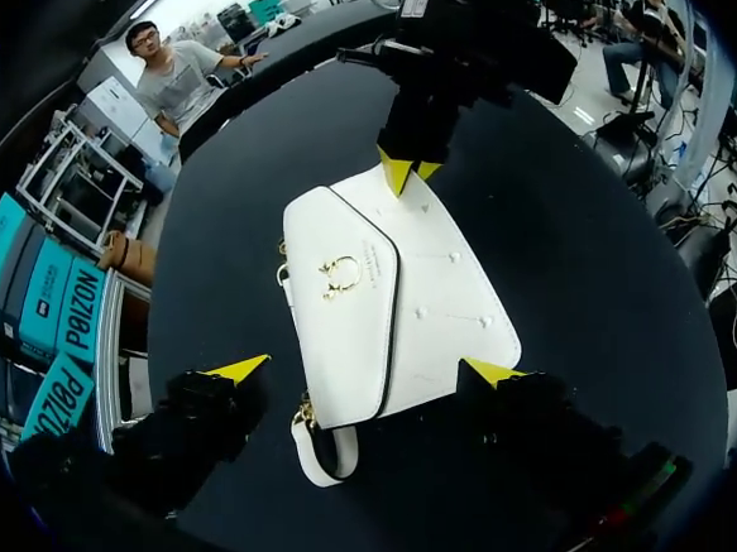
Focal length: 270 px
Camera-wise, the bag at 396,310 or the point at 494,183, which is closer?
a. the point at 494,183 b. the bag at 396,310
Answer: b. the bag at 396,310
Camera-wise, the gold clasp at 338,276 or the point at 489,200, which is closer?
a. the gold clasp at 338,276 b. the point at 489,200
Answer: a. the gold clasp at 338,276
Camera-wise, the point at 245,106 or the point at 585,202, which is closer?
a. the point at 245,106 b. the point at 585,202
Answer: b. the point at 585,202
Camera-wise, the point at 291,132 or the point at 402,342, which is closer?
a. the point at 402,342 b. the point at 291,132
Answer: a. the point at 402,342
